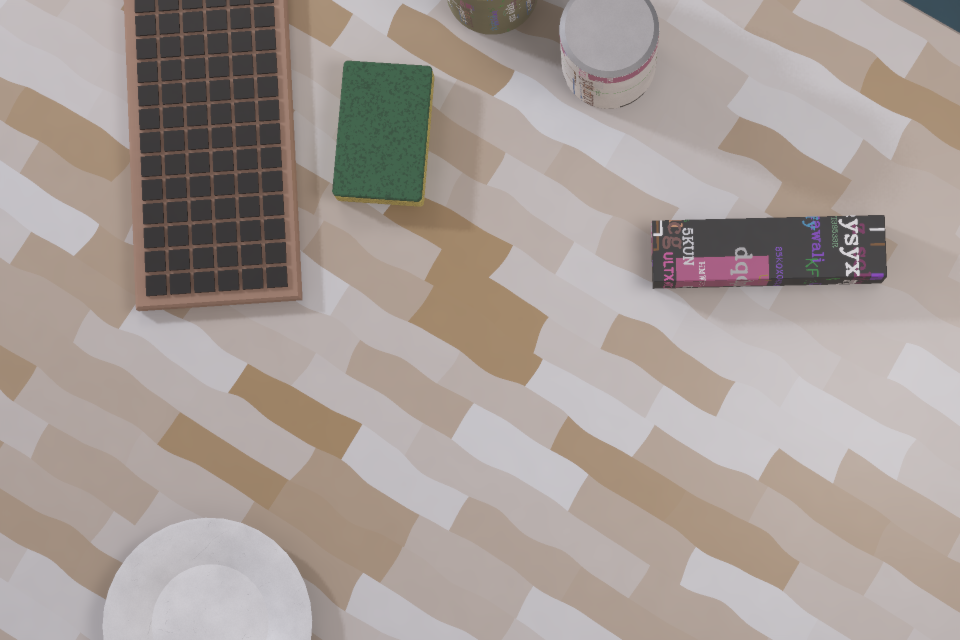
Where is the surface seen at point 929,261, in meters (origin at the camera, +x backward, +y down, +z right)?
(-1.705, -0.045, 0.348)

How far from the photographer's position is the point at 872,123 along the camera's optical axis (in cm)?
172.2

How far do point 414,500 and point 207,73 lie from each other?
37.5cm

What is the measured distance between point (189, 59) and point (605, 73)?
1.124 feet

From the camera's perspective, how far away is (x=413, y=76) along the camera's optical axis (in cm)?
171.9

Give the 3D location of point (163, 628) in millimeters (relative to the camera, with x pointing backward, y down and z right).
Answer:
(-1696, 237, -244)

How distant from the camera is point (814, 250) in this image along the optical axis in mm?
1675

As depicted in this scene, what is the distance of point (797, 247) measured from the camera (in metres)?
1.676

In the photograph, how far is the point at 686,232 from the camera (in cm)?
168.2

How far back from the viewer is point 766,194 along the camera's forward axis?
1719mm

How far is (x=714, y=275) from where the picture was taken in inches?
65.99

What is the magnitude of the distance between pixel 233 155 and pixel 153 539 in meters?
0.306

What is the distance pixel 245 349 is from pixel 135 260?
111mm

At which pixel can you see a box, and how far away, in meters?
[768, 251], 1.676 meters

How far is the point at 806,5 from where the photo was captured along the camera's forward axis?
1.737 meters

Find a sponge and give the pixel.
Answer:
(383,133)
